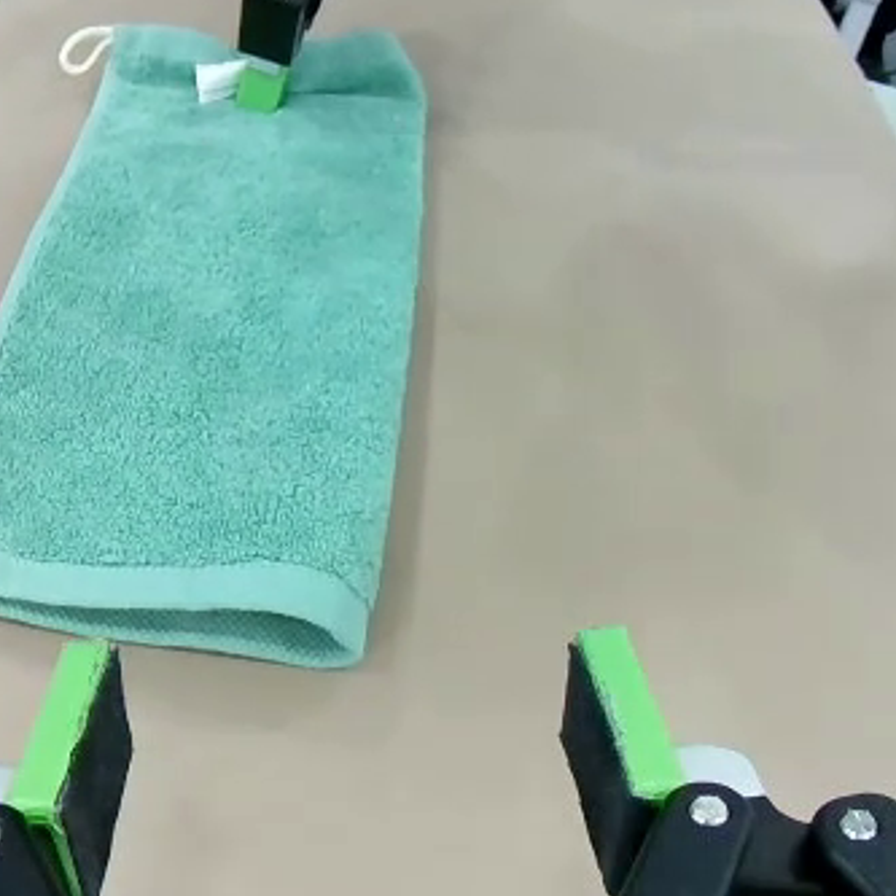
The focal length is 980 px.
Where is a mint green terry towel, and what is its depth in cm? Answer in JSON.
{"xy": [165, 466], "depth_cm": 35.8}
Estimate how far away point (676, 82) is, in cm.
55.8
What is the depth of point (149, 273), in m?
0.420
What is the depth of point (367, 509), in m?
0.351
